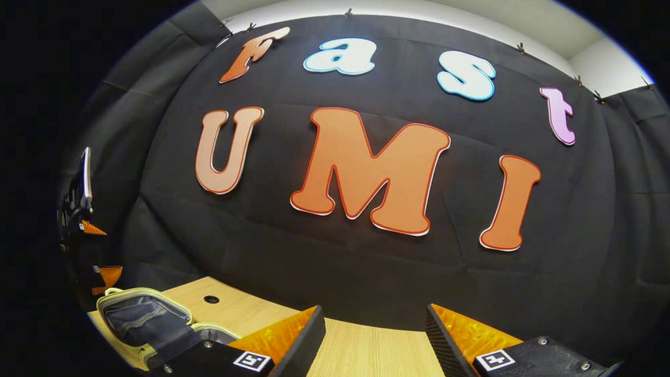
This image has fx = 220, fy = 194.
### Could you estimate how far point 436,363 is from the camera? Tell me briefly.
It's 33.3 centimeters away.

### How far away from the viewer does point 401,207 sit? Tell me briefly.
Roughly 48.0 centimeters.

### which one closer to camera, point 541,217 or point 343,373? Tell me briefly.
Point 343,373, I think.

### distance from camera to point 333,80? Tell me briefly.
About 54.7 centimeters.

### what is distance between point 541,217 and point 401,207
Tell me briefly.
roughly 45.0 centimeters

